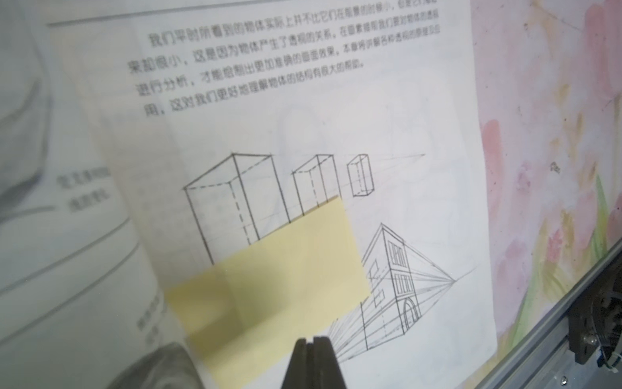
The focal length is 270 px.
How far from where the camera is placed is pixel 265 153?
10.9cm

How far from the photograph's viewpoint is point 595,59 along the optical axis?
0.224 metres

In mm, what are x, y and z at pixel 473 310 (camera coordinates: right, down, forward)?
(113, 76, 183)

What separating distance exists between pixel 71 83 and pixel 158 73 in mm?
24

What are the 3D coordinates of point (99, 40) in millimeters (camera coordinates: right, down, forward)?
(-64, -44, 84)

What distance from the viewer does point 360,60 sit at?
4.79 inches

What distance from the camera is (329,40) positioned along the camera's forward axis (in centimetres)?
11.5

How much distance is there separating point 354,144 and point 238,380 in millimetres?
114

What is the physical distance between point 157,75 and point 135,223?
0.048 m

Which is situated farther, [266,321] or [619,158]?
[619,158]

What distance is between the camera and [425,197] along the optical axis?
0.485ft

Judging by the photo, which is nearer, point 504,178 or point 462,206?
point 462,206

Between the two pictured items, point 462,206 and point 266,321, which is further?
point 462,206

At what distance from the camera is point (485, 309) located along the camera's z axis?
0.191 m

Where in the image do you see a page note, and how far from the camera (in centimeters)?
(287,278), 12.1 centimeters

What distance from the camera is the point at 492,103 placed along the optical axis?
16.9cm

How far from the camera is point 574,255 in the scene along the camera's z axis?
256 millimetres

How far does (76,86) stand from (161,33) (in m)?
0.030

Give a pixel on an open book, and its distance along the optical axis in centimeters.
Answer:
(411, 114), 13.7 centimeters
